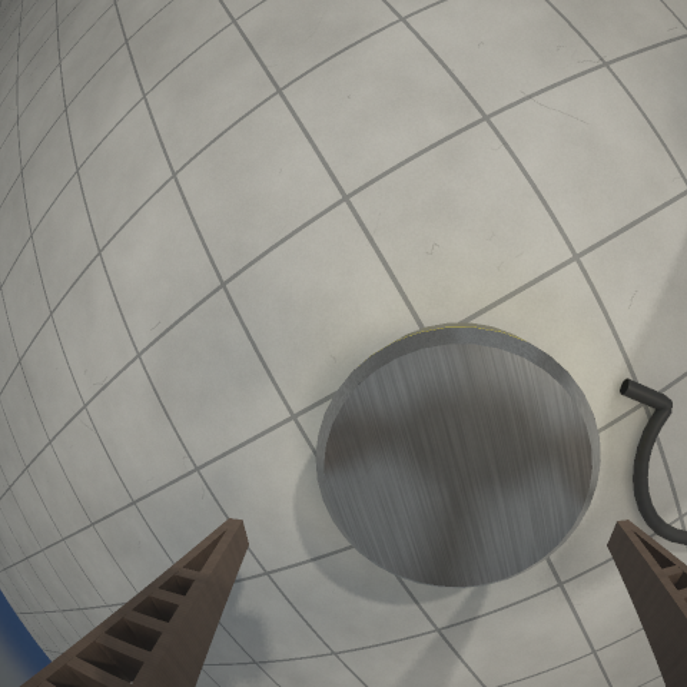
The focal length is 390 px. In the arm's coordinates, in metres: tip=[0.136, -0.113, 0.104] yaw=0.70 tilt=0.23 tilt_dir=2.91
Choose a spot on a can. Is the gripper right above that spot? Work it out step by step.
Can: pixel (458, 455)
Where the gripper would land: (439, 514)
Error right in the image ≈ 0.004 m
Error up in the image ≈ 0.019 m
Image right, in the arm's axes = (cos(yaw), sin(yaw)) = (cos(0.70), sin(0.70)) = (0.765, 0.644)
Image up, in the arm's axes = (-sin(yaw), cos(yaw)) = (-0.644, 0.765)
Move = error right · image right + error up · image up = 0.004 · (0.765, 0.644) + 0.019 · (-0.644, 0.765) = (-0.009, 0.017) m
Target = tip + move = (0.136, -0.113) + (-0.009, 0.017) = (0.127, -0.096) m
Length of the move = √((-0.009)² + 0.017²) = 0.019 m
Lined up (within 0.02 m)? 0.019 < 0.02, so yes
